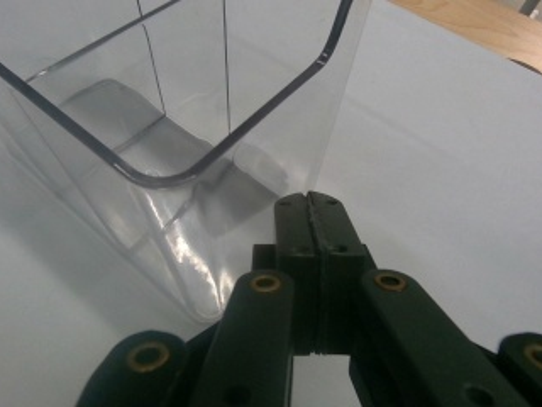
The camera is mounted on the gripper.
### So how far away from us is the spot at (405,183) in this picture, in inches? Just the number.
6

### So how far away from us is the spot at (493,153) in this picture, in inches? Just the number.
7

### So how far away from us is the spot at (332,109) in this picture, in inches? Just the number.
7

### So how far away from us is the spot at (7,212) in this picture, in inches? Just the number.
6

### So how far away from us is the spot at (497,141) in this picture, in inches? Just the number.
7

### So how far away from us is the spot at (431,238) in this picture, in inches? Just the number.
6

